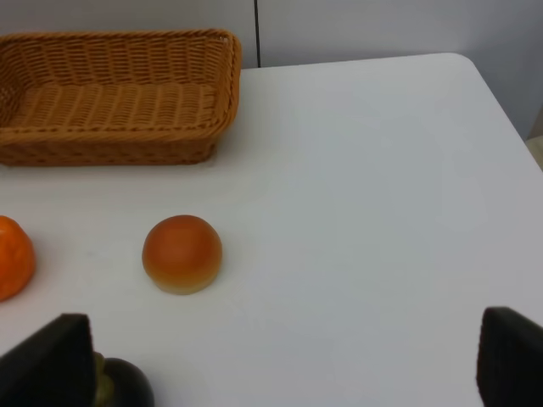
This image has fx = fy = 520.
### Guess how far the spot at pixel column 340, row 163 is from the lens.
21.8 inches.

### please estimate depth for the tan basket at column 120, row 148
20.4 inches.

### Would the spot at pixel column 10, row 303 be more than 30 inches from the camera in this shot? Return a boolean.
False

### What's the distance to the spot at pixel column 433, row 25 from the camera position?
27.0 inches.

